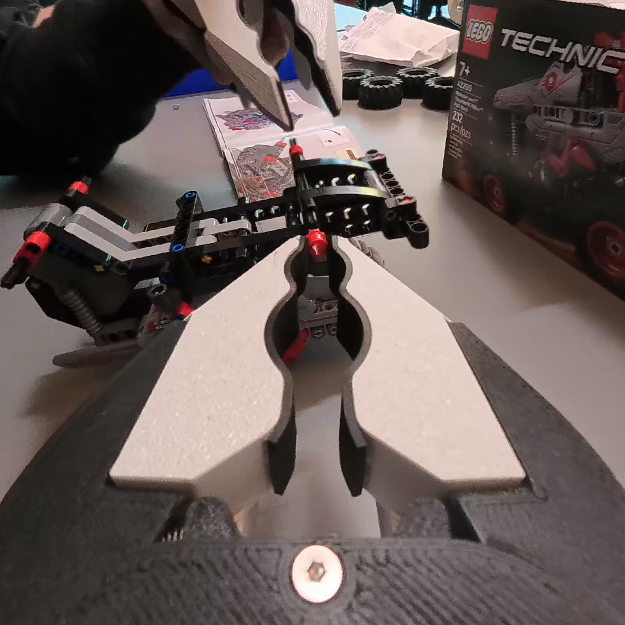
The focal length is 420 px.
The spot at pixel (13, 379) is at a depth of 0.238 meters.
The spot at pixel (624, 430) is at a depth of 0.189 meters.
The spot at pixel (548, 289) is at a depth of 0.256 meters.
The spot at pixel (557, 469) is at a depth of 0.067 meters.
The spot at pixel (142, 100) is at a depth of 0.349 meters.
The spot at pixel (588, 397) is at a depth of 0.202 meters.
